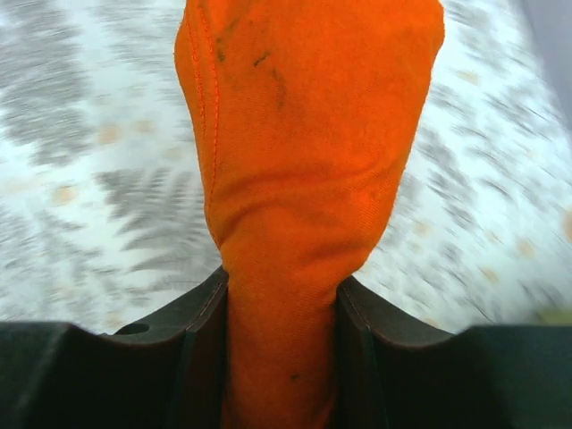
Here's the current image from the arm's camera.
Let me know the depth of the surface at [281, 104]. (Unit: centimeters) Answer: 9.2 cm, roughly.
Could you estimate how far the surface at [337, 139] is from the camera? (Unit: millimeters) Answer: Depth: 94 mm.
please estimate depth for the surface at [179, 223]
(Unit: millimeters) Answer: The surface at [179, 223] sits about 291 mm away.
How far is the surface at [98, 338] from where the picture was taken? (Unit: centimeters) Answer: The depth is 4.0 cm.
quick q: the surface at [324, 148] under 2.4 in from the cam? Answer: no
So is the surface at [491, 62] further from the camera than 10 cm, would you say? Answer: yes
